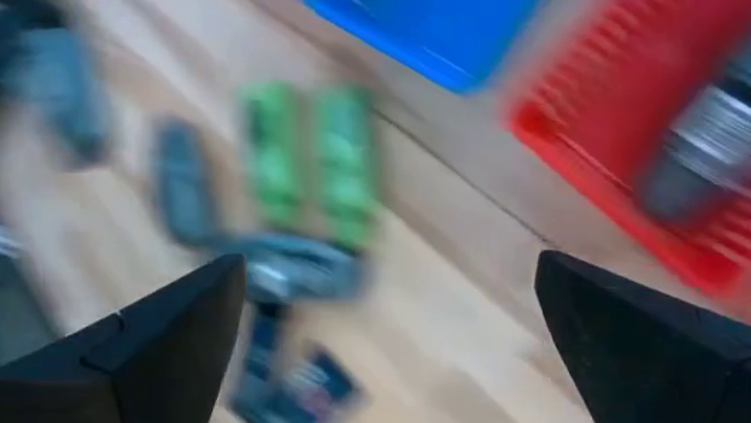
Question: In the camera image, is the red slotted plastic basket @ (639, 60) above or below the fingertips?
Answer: Above

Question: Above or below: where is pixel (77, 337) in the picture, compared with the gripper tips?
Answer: Below

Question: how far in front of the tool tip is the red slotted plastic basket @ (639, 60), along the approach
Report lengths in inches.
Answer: 5.7 in

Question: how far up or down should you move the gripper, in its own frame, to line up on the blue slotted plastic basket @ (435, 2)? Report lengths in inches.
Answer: Up 2.7 in

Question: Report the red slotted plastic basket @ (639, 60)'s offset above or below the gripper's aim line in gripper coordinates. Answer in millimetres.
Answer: Up 40 mm

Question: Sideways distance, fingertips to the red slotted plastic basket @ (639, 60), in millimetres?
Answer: Right 131 mm

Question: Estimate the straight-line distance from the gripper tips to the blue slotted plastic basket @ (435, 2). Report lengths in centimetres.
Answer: 22.4 cm

